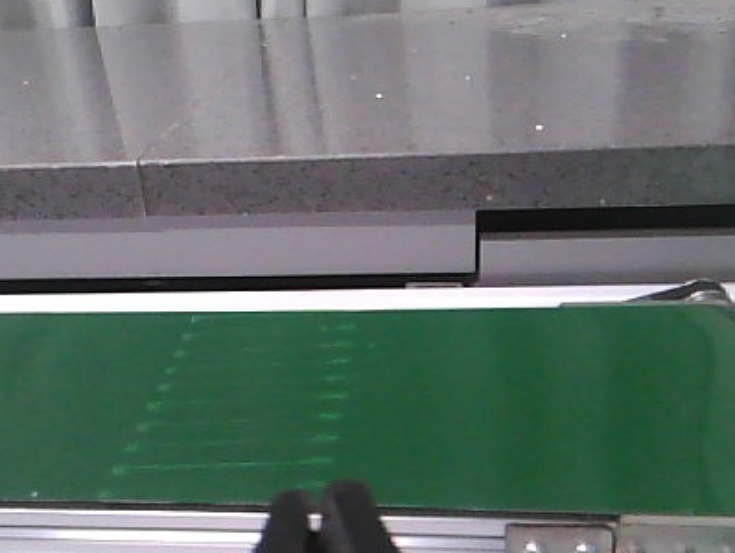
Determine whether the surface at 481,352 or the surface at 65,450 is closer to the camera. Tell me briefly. the surface at 65,450
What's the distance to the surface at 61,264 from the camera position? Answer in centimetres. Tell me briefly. Estimated at 63.9 centimeters.
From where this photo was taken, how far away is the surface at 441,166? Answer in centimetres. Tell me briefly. Close to 58.1 centimeters.
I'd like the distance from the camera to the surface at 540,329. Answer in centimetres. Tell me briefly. Around 41.1 centimeters.
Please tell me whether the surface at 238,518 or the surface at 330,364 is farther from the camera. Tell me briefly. It's the surface at 330,364.
